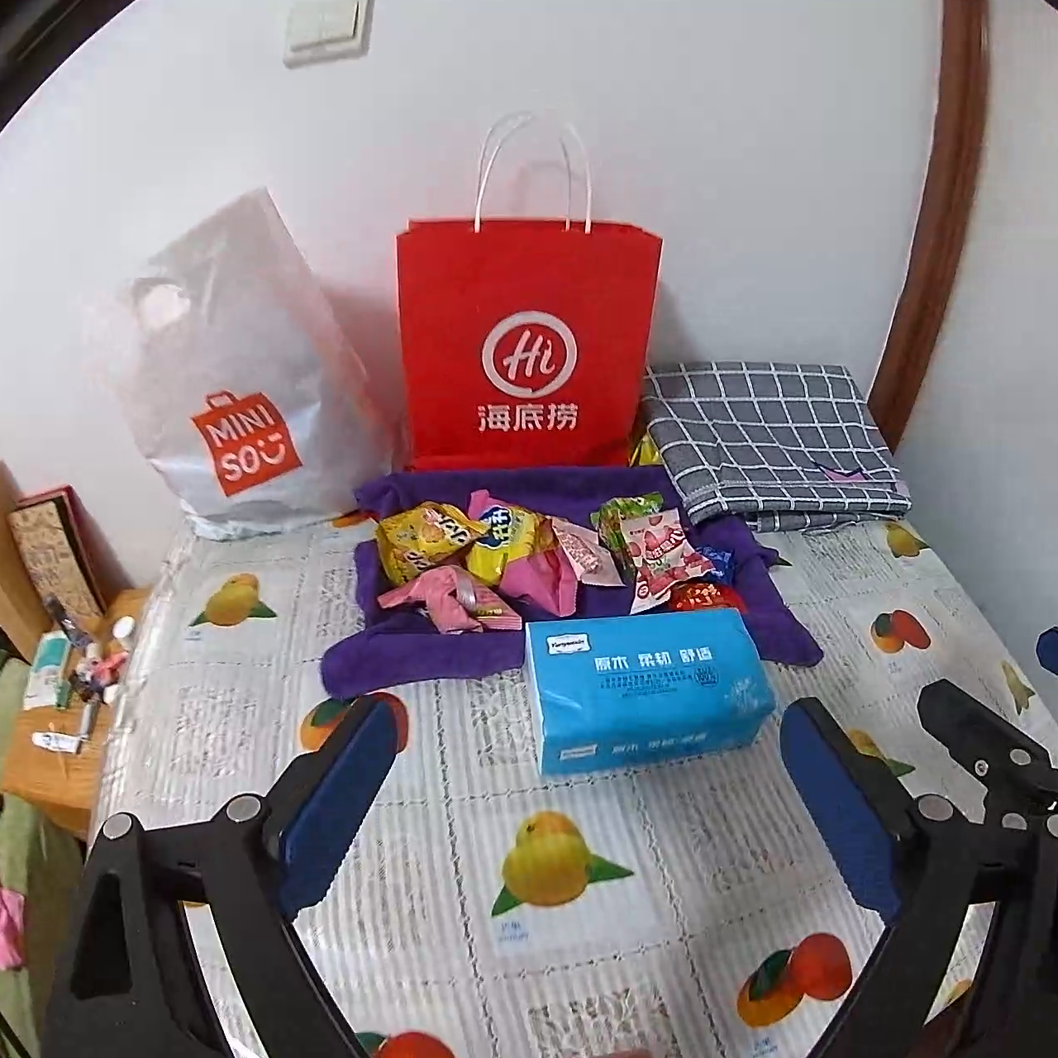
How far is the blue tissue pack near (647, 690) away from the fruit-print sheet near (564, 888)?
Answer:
distance from the blue tissue pack to the fruit-print sheet is roughly 13.4 centimetres
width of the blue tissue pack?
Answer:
Side to side, the width of the blue tissue pack is about 10.1 centimetres.
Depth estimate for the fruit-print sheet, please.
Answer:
Looking through the camera, the fruit-print sheet is about 25.6 centimetres away.
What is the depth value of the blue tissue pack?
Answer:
The blue tissue pack has a depth from the camera of 30.1 centimetres.
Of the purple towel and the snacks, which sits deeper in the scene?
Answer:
Ranking the purple towel and the snacks by depth, the farther comes out as the snacks.
